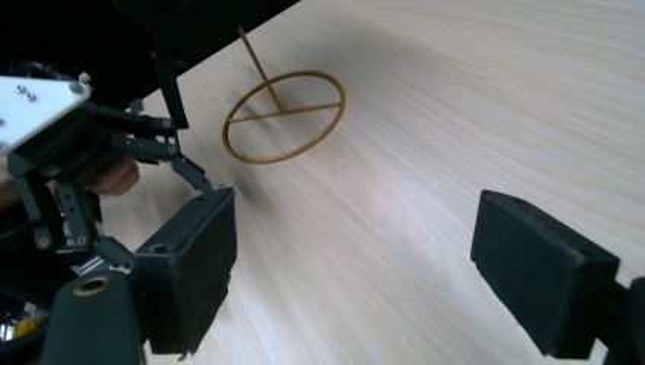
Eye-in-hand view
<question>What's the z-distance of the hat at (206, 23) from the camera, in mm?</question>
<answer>232 millimetres</answer>
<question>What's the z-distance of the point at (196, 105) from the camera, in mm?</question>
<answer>487 millimetres</answer>
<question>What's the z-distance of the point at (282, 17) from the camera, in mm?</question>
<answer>588 millimetres</answer>
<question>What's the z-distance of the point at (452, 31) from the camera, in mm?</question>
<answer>405 millimetres</answer>
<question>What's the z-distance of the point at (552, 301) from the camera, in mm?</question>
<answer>69 millimetres</answer>
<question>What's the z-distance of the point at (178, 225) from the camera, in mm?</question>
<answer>75 millimetres</answer>
